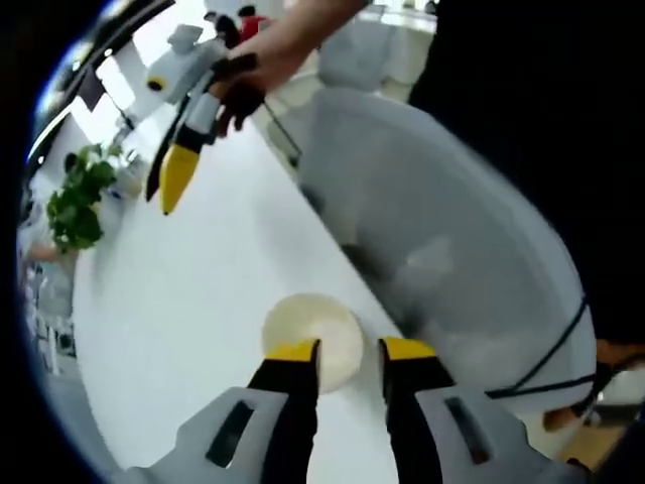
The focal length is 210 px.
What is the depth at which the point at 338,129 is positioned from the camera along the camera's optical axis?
8.90 inches

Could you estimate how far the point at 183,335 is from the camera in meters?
0.244

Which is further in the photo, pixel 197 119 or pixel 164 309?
pixel 164 309

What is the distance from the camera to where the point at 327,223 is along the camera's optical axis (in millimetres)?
315

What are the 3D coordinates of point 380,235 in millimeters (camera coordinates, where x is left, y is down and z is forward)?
(-42, -15, 249)

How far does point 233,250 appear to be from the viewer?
291mm

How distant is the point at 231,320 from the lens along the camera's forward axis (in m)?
0.250

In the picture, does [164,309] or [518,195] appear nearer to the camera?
[518,195]

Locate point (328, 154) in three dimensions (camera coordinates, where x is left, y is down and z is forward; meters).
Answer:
(0.021, -0.119, 0.256)

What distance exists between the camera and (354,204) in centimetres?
26.1

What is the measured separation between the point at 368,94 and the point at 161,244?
1.458 ft

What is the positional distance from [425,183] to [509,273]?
0.361 feet

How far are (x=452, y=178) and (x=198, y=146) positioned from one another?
20.7 cm

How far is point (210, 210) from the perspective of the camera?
32.9cm

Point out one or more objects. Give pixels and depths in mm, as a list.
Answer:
- white desk (191, 292): 270 mm

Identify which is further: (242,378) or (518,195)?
(242,378)

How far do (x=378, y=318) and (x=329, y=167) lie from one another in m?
0.197

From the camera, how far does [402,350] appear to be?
0.098 metres
